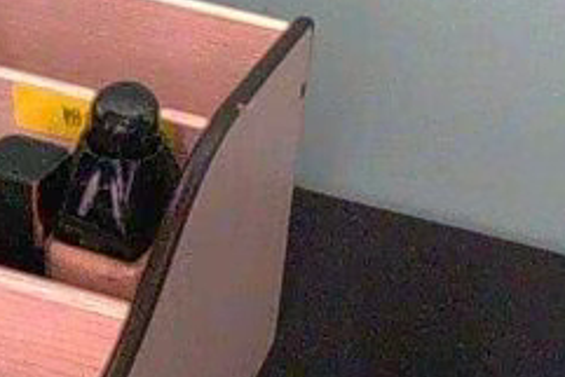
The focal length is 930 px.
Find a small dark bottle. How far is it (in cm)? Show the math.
Pixel: (123, 174)
Endpoints: (92, 250), (153, 95)
Size in pixels = sqrt((153 - 92)**2 + (250 - 95)**2) = 167 px
Real size ~ 4.2 cm
Depth = focal length * real size / size in pixels = 930 * 4.2 / 167 = 23.4 cm
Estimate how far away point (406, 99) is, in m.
0.438
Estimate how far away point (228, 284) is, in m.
0.276
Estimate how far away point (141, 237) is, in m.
0.235
